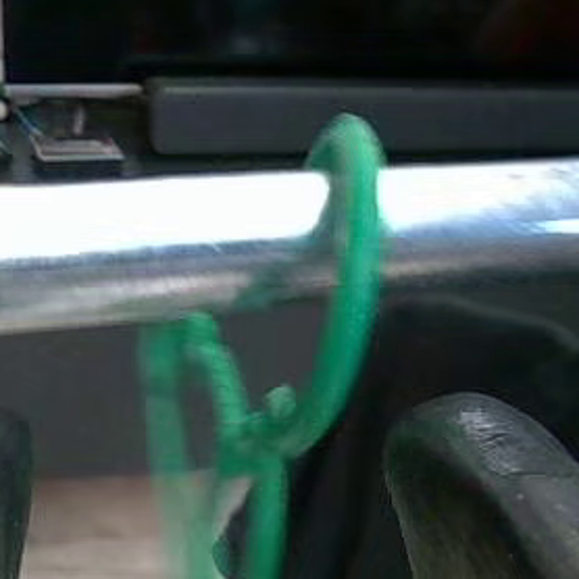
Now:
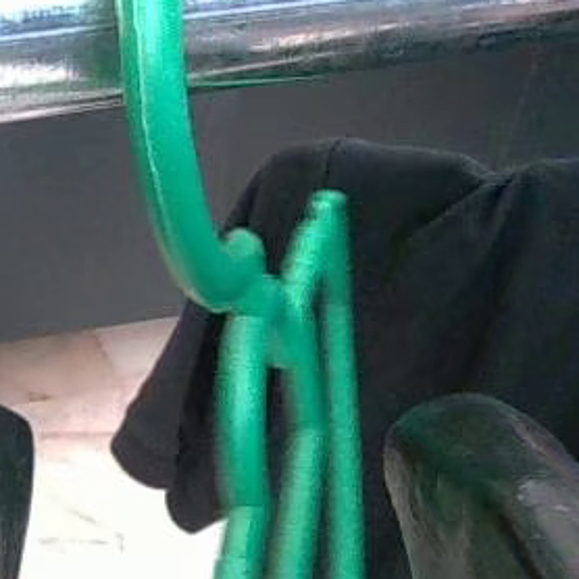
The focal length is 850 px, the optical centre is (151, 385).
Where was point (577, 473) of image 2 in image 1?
on the gripper
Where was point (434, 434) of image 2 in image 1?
on the gripper
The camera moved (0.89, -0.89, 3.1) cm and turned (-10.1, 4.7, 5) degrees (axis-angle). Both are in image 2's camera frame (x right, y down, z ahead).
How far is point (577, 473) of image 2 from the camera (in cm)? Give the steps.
Match in image 1: it moves with the camera, so can't triangulate
Estimated depth ≈ 7.6 cm
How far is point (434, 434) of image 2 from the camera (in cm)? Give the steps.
Match in image 1: it moves with the camera, so can't triangulate
Estimated depth ≈ 8.8 cm
